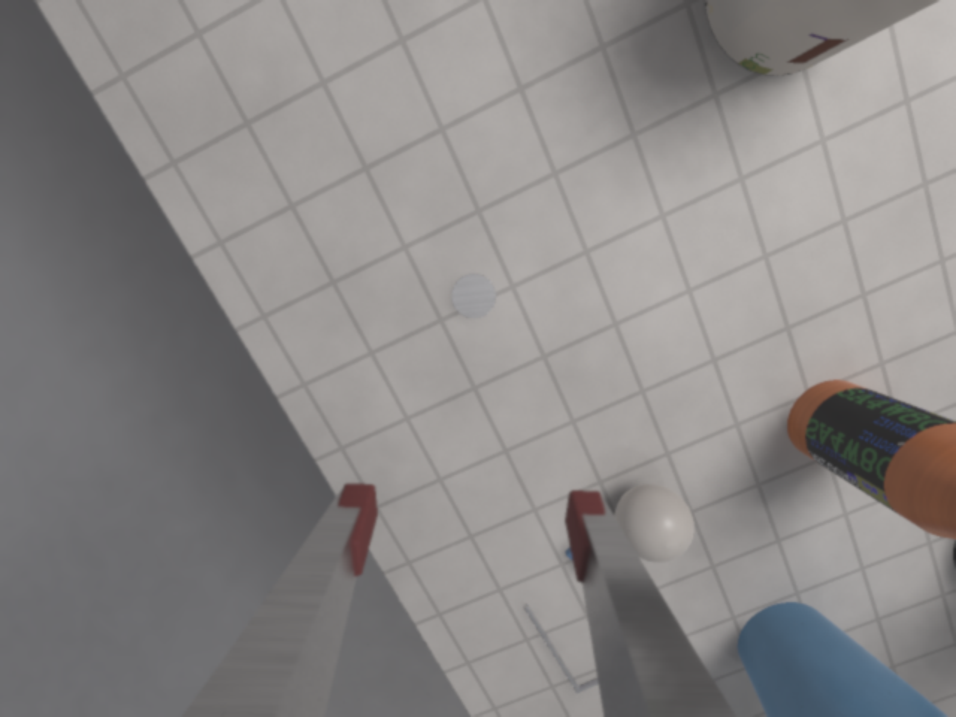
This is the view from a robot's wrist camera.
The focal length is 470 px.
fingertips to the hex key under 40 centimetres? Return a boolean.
True
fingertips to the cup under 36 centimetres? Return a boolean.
True
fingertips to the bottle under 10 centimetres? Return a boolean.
False
